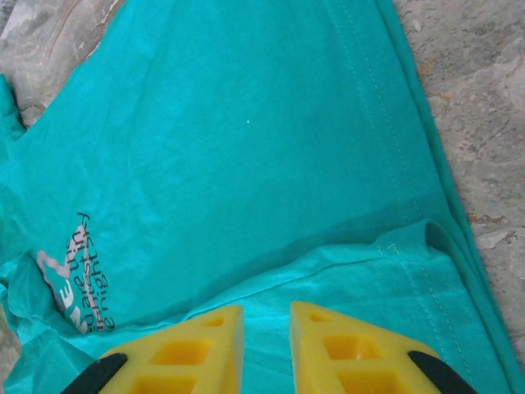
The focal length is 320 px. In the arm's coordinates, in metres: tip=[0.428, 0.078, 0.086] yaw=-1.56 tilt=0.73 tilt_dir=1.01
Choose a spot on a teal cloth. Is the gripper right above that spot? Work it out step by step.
Teal cloth: pixel (241, 152)
Where the gripper would land: (348, 267)
Error right in the picture ≈ -0.062 m
Error up in the picture ≈ 0.055 m
Picture right, in the arm's axes = (cos(yaw), sin(yaw)) = (cos(-1.56), sin(-1.56)) = (0.011, -1.000)
Picture up, in the arm's axes = (-sin(yaw), cos(yaw)) = (1.000, 0.011)
Move = error right * picture right + error up * picture up = -0.062 * (0.011, -1.000) + 0.055 * (1.000, 0.011) = (0.054, 0.063) m
New position = tip + move = (0.428, 0.078) + (0.054, 0.063) = (0.482, 0.141) m
Distance to move = sqrt(0.054^2 + 0.063^2) = 0.083 m
Lined up (within 0.02 m)? 0.083 >= 0.02, so no
